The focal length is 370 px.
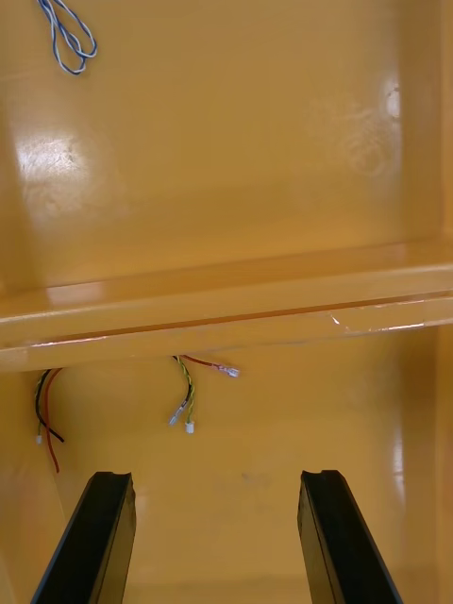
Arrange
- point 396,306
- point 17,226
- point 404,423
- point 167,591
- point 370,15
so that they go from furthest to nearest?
1. point 167,591
2. point 404,423
3. point 17,226
4. point 370,15
5. point 396,306

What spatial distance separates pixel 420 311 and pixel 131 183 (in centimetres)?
18.8

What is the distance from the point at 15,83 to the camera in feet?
0.754

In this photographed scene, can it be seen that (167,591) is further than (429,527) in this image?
Yes

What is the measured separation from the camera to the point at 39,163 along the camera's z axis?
24.1 cm

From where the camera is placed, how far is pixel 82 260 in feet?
0.835

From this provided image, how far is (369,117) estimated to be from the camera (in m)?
0.229

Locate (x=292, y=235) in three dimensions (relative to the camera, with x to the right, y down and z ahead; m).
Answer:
(0.049, -0.044, 0.247)

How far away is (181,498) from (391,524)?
169 millimetres

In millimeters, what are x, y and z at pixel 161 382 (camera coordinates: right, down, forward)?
(-42, 60, 275)

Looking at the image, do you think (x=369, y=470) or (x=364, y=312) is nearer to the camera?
(x=364, y=312)

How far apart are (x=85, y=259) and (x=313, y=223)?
155 mm

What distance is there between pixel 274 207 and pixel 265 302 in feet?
0.264

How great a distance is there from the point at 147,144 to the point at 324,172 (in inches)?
4.47

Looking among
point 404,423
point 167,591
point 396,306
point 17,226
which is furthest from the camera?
point 167,591

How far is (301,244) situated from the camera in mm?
248

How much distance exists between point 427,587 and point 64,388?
33.8cm

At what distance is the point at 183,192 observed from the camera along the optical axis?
24.2cm

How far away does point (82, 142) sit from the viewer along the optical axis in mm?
237

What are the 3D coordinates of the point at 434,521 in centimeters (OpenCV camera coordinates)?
(17.3, 17.6, 29.4)

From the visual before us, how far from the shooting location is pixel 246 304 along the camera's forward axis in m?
0.194

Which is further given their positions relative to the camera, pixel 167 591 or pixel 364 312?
pixel 167 591

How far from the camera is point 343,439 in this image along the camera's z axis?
0.280 meters
